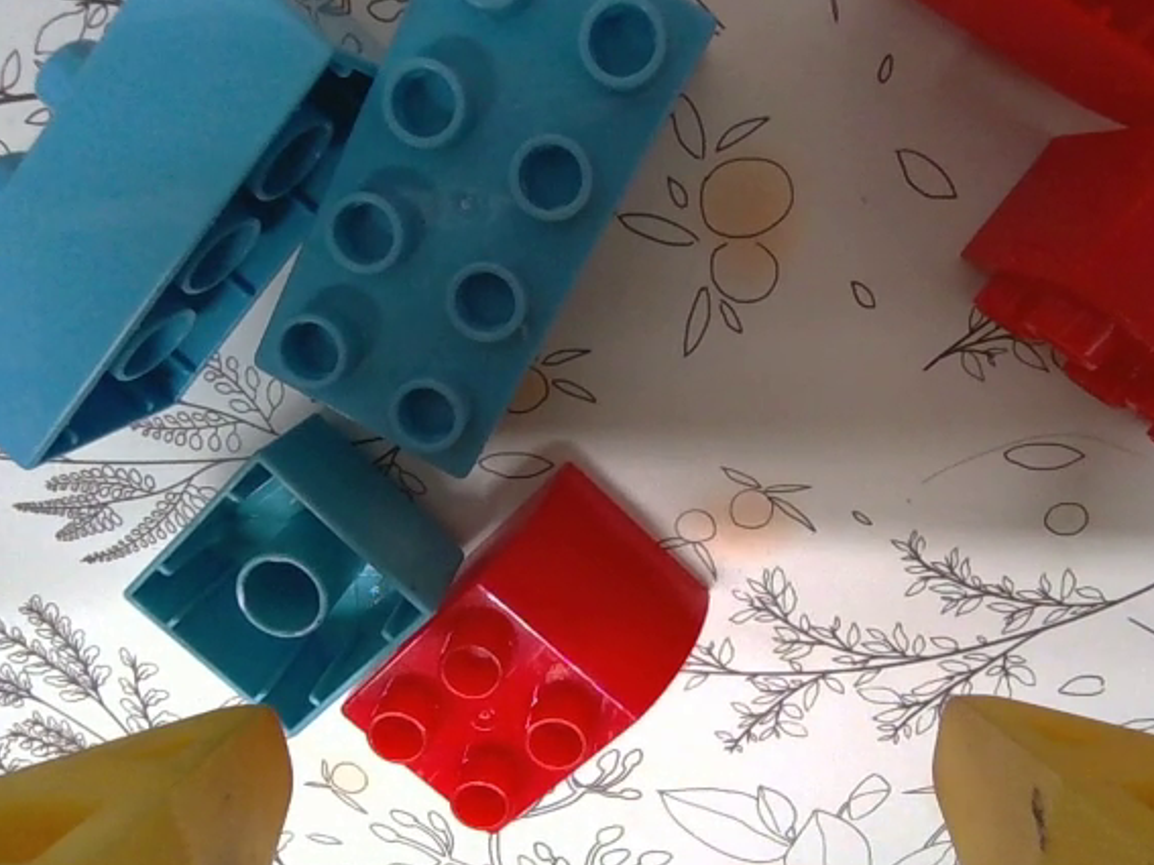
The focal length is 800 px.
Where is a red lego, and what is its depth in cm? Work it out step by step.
Pixel: (526, 670)
Endpoints: (424, 778), (650, 535)
Span in pixels = sqrt((650 - 424)**2 + (778 - 535)**2) = 332 px
True span ~ 5.0 cm
Depth = focal length * true span / span in pixels = 800 * 5.0 / 332 = 12.0 cm
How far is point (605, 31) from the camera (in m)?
0.09
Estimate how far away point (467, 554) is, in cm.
12.9
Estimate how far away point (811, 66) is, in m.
0.10
